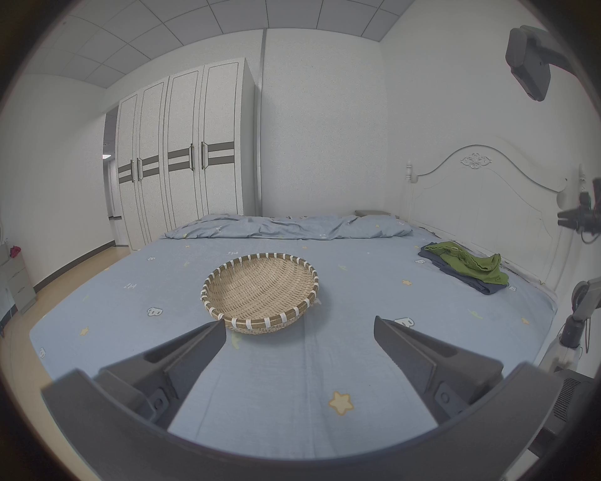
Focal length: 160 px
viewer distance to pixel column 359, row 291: 17.5 in
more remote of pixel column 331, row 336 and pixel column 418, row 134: pixel column 418, row 134
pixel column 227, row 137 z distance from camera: 45.2 in
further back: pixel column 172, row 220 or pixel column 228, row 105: pixel column 172, row 220
